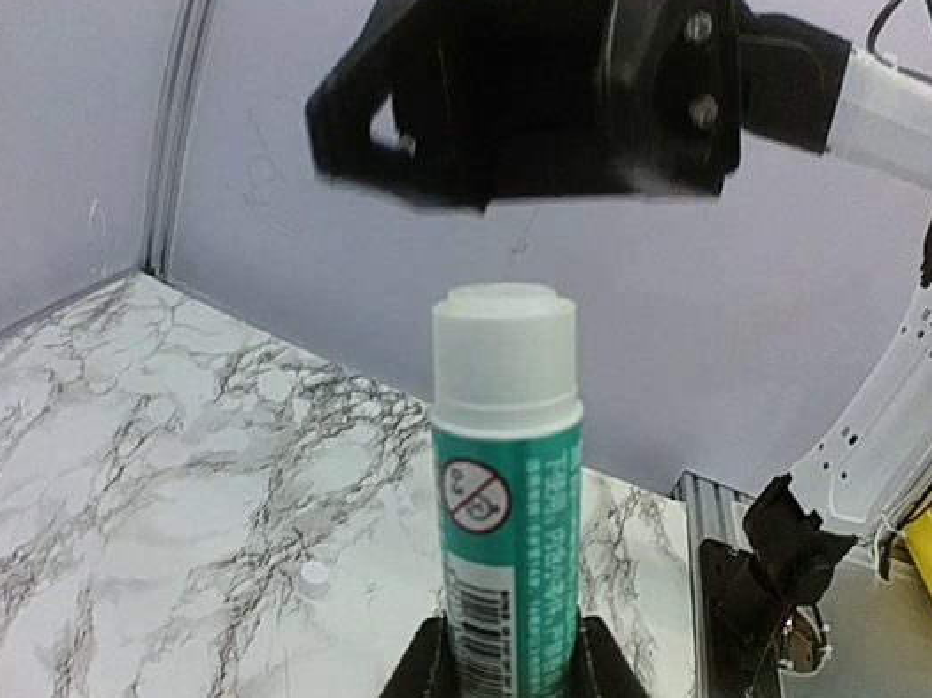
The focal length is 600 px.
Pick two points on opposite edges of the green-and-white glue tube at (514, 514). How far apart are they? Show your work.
True size ~ 1.8 cm
Edges: (440, 514), (580, 514)
Apparent size = 580 - 440 = 140 px
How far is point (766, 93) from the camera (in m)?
0.22
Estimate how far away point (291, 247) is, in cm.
66.3
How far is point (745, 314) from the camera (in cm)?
59.6
